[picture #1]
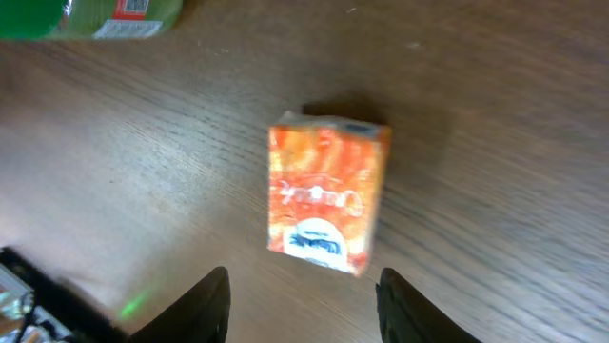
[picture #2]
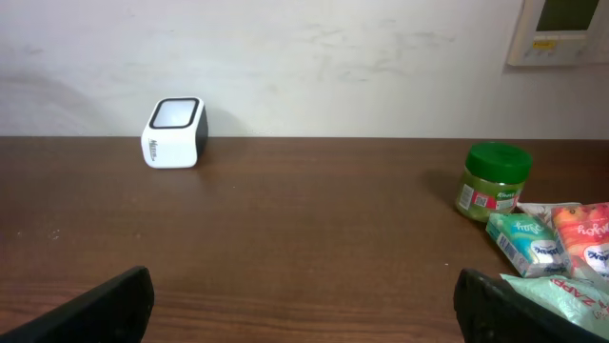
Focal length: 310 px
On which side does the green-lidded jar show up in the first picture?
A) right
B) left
B)
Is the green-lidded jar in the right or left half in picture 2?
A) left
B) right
B)
